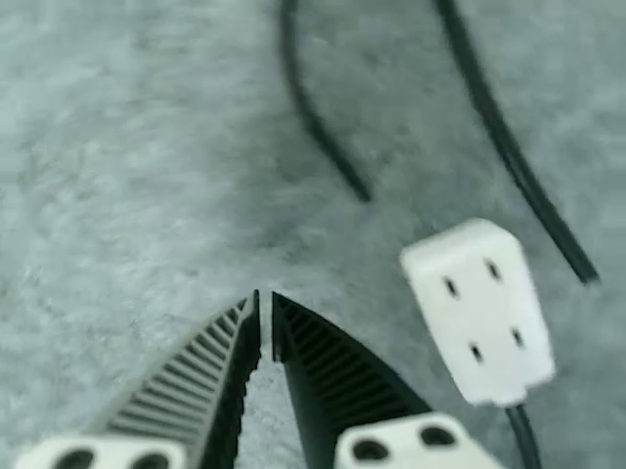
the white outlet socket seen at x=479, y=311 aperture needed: 30 millimeters
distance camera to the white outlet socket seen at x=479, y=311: 120 millimeters
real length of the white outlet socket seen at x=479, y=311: 52 millimeters
